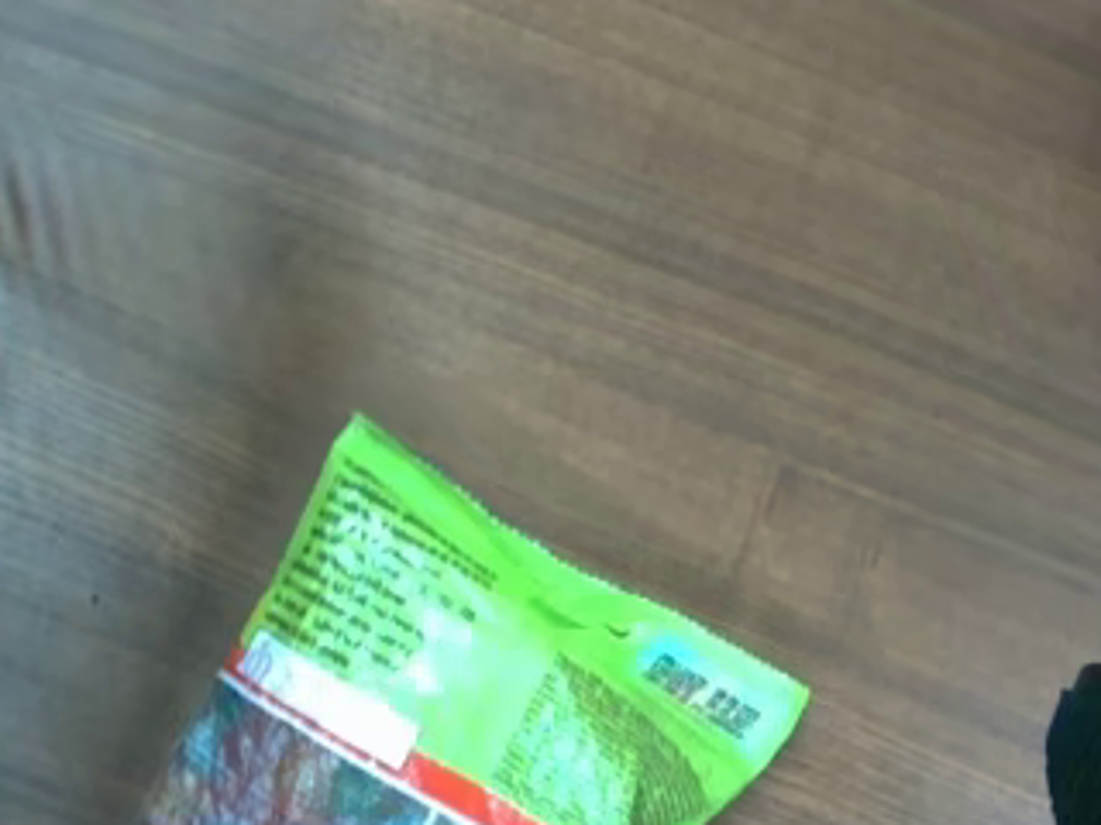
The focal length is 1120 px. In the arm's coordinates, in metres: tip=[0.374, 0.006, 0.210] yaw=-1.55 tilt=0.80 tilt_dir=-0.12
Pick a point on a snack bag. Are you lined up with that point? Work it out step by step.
Snack bag: at (479, 730)
Where the gripper would land if lowered vertically: (381, 725)
Error right in the image ≈ 0.024 m
Error up in the image ≈ -0.001 m
Image right, in the arm's axes = (cos(yaw), sin(yaw)) = (cos(-1.55), sin(-1.55)) = (0.021, -1.000)
Image up, in the arm's axes = (-sin(yaw), cos(yaw)) = (1.000, 0.021)
Move = error right * image right + error up * image up = 0.024 * (0.021, -1.000) + (-0.001) * (1.000, 0.021) = (0.000, -0.024) m
New position = tip + move = (0.374, 0.006) + (0.000, -0.024) = (0.374, -0.018) m
Distance to move = sqrt(0.000^2 + (-0.024)^2) = 0.024 m
Lined up (within 0.02 m)? 0.024 >= 0.02, so no
